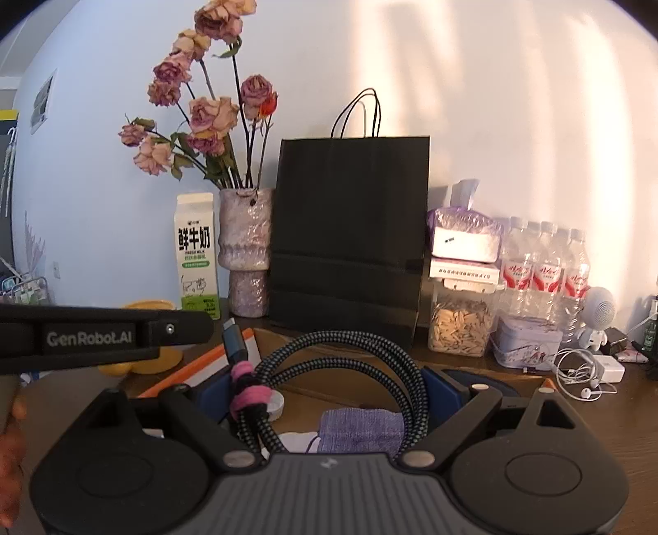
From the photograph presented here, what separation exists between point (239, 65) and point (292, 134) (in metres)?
0.255

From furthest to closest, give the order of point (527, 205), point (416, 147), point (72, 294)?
point (72, 294)
point (527, 205)
point (416, 147)

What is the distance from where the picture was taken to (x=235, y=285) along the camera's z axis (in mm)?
563

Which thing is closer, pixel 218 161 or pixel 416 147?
pixel 416 147

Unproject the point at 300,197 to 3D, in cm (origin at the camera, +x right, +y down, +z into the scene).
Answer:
(-5.0, -16.3, 48.1)

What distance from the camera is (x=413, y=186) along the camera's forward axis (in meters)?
0.409

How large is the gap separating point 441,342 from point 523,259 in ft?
0.702

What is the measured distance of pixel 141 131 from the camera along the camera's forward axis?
472mm

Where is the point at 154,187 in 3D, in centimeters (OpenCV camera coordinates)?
(-49.2, -30.8, 71.6)

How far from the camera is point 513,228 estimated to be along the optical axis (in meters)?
0.454

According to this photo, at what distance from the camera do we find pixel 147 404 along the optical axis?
0.079 metres

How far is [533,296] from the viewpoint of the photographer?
1.470 feet

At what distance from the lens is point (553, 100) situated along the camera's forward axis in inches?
14.70

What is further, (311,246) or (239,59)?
(239,59)

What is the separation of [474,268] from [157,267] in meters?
0.801

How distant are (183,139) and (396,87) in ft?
1.386

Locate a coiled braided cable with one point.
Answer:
(350, 371)

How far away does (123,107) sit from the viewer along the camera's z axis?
69.5cm
